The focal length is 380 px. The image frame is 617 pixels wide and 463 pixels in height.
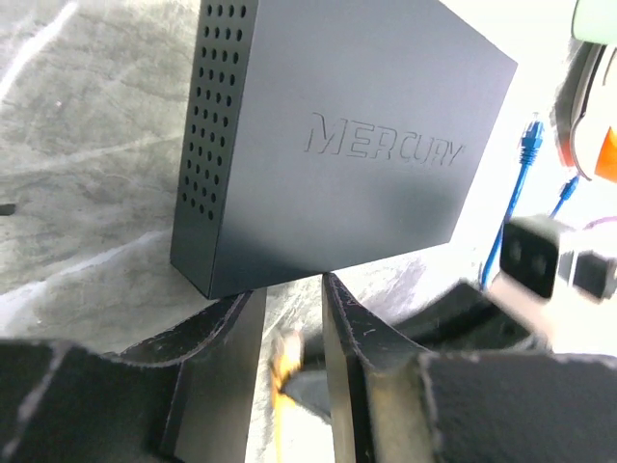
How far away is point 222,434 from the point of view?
0.08m

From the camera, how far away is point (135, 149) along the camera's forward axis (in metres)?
0.10

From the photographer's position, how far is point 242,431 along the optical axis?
0.10 meters

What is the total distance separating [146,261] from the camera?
11.6cm

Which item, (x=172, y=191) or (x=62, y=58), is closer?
(x=62, y=58)

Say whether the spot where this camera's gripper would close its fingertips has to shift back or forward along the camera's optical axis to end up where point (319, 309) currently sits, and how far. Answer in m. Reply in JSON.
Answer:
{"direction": "forward", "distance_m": 0.048}

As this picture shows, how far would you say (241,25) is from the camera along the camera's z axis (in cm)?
8.7

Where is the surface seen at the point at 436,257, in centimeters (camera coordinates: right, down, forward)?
(9.7, 1.7, 28.3)

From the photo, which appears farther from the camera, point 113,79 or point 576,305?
point 576,305

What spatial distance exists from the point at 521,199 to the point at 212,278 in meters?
0.37

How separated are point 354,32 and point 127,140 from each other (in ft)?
0.23

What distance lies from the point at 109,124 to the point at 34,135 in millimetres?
16

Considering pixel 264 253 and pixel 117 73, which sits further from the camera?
pixel 264 253

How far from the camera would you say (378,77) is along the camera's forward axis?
119 millimetres

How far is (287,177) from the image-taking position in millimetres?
110

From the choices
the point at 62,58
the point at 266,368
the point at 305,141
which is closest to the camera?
the point at 62,58

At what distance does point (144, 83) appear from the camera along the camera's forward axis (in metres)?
0.10

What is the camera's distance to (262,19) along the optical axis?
85mm

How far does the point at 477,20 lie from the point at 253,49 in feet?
0.53

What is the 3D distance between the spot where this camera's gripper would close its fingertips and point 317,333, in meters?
0.07

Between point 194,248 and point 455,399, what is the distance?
9.1 cm

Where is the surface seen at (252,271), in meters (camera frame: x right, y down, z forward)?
(-0.017, 0.011, 0.115)

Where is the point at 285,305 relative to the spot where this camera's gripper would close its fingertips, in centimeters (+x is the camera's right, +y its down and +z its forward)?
(-0.4, 1.5, 2.7)

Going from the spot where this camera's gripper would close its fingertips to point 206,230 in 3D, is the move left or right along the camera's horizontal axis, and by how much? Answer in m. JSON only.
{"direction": "left", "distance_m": 0.022}

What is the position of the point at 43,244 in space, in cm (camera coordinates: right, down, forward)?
(-6.7, 0.3, 9.4)

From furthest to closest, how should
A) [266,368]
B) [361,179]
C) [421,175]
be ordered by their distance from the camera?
[266,368]
[421,175]
[361,179]
